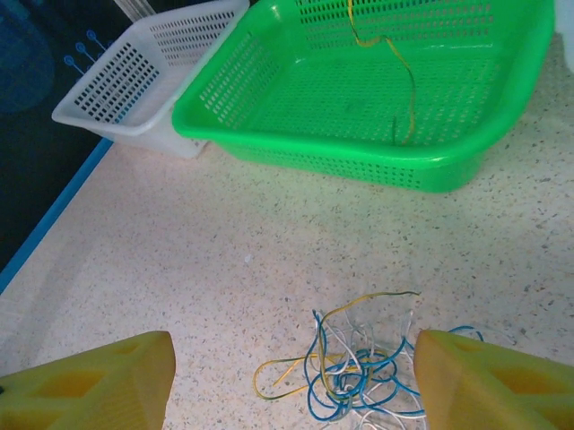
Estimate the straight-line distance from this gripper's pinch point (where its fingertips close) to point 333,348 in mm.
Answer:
215

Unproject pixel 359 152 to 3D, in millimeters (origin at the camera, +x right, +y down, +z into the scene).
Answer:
(52, -49, 259)

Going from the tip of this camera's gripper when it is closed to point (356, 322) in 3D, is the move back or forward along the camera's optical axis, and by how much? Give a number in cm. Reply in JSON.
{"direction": "forward", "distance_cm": 20.1}

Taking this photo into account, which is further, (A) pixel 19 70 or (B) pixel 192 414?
(A) pixel 19 70

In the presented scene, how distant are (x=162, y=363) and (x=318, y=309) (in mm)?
240

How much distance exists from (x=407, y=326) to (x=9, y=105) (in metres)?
0.741

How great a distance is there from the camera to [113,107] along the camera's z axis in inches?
26.85

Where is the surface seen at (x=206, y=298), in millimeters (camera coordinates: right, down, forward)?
(-88, 87, 380)

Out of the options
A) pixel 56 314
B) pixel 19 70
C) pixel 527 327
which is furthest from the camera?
pixel 19 70

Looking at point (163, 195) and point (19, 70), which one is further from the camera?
point (19, 70)

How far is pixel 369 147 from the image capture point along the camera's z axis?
257 millimetres

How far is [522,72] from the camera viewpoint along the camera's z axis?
9.10 inches

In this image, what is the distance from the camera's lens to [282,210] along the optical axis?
397 millimetres

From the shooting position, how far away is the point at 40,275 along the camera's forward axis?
0.558 meters

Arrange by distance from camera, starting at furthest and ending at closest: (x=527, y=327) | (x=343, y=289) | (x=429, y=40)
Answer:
(x=429, y=40) → (x=343, y=289) → (x=527, y=327)

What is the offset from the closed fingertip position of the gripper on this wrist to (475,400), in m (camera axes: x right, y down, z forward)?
(0.033, -0.001, -0.029)

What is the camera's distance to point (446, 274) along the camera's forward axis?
281 millimetres

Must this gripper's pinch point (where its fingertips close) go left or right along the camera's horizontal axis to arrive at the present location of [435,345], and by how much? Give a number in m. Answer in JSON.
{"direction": "right", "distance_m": 0.033}

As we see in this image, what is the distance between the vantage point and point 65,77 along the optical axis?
68.1 cm

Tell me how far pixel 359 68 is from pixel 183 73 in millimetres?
390

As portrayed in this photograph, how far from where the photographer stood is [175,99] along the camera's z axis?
43.2cm

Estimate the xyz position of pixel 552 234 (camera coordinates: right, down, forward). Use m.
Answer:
(0.199, 0.012, 0.262)

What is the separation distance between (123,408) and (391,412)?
23.0 centimetres

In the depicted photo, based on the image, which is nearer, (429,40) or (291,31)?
(429,40)

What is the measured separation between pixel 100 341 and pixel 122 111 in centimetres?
46.6

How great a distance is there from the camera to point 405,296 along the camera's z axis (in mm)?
287

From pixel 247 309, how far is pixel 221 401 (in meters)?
0.085
